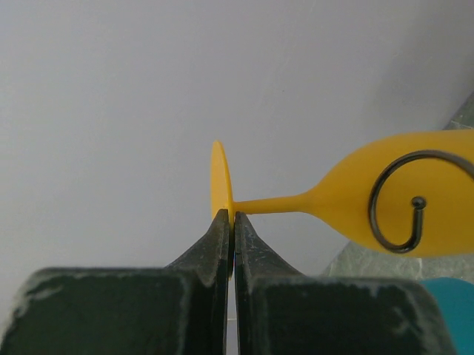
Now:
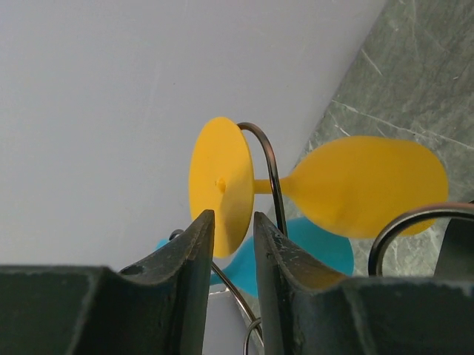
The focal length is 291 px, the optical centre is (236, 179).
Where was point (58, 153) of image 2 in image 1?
[158, 152]
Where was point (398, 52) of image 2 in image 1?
out of view
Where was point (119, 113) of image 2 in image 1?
[223, 117]
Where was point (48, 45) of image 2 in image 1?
[171, 43]
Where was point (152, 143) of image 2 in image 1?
[248, 151]
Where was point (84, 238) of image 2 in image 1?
[165, 240]
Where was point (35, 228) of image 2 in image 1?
[123, 223]
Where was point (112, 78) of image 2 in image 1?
[224, 80]
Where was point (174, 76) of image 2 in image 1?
[285, 82]
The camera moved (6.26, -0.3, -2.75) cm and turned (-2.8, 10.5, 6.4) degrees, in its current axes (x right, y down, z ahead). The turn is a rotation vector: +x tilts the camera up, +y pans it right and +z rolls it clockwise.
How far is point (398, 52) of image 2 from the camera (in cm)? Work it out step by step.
Same point in image 1: out of view, so can't triangulate
Estimated depth ≈ 42.0 cm
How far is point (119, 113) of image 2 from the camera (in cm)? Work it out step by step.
Same point in image 1: (223, 117)
Lens distortion: small
Without the rotation = (223, 117) rotated by (2.8, -10.5, -6.4) degrees = (160, 105)
Disparity in x = 160 − 119 = 41 px
Pixels from centre = 160 − 236 = -76 px
Depth = (focal length × move right − pixels from centre × move ahead) ÷ disparity = (291 × 6.26 − (-76) × (-2.75)) ÷ 41 = (1821.66 − 209) ÷ 41 = 1612.66 ÷ 41 = 39.3 cm
